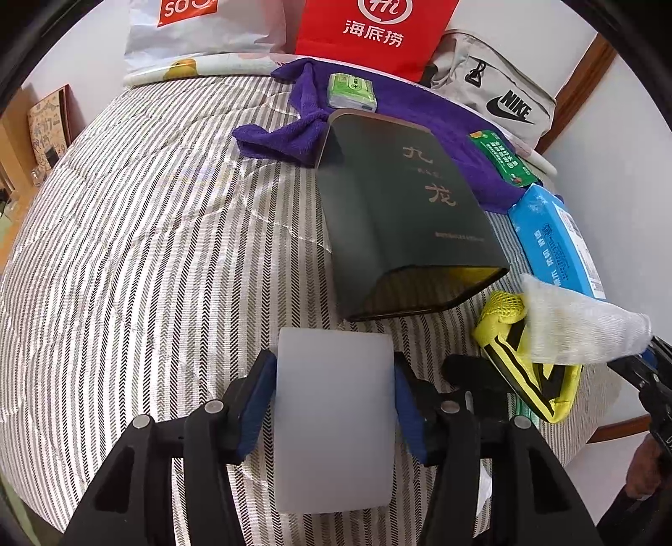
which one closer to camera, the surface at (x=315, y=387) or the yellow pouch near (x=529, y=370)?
The surface at (x=315, y=387) is closest.
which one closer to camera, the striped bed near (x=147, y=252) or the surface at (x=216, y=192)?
The striped bed near (x=147, y=252) is closest.
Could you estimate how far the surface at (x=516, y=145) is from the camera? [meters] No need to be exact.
Somewhere near 0.36 m.
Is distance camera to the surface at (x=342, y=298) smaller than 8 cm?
no
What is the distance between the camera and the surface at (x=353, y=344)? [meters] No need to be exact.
It's 0.11 m away.
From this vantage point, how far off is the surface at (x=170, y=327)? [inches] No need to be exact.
Estimated at 5 in.
